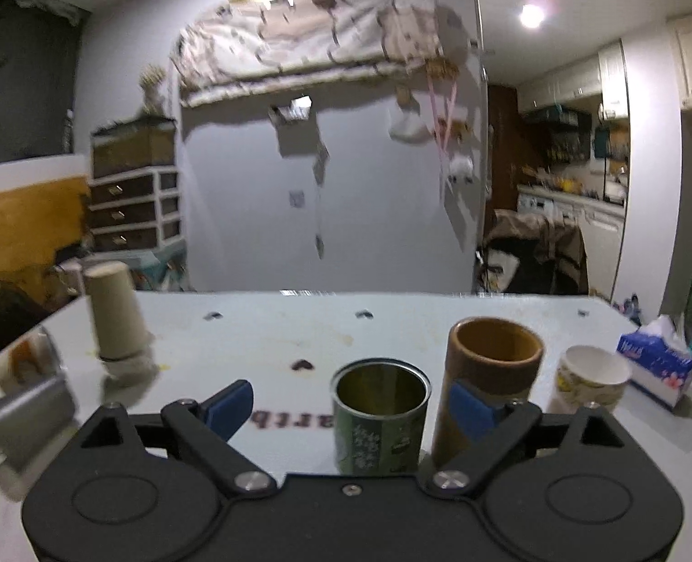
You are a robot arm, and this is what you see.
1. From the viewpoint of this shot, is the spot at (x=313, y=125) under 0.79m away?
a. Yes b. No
b
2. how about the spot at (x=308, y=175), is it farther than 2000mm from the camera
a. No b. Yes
a
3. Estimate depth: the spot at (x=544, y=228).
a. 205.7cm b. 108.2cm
b
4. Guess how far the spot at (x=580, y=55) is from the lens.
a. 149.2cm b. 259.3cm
a
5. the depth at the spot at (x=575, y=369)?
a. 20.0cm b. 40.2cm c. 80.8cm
a
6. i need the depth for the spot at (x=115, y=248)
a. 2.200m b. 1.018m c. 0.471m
b
